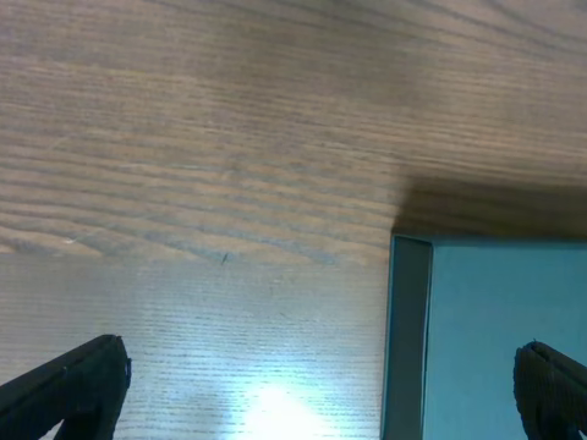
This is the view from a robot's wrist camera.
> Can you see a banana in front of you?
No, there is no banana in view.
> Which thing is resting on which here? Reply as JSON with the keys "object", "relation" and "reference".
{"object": "teal boxy object", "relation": "on", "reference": "wooden surface"}
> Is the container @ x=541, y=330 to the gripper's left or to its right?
Easy: right.
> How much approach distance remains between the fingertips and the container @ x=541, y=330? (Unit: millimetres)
About 133 mm, forward only.
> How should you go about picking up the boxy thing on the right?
Grip opposite sides gently and lift slowly.
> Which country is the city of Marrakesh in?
Marrakesh is in Morocco.
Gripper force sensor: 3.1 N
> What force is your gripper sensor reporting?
3.1 N
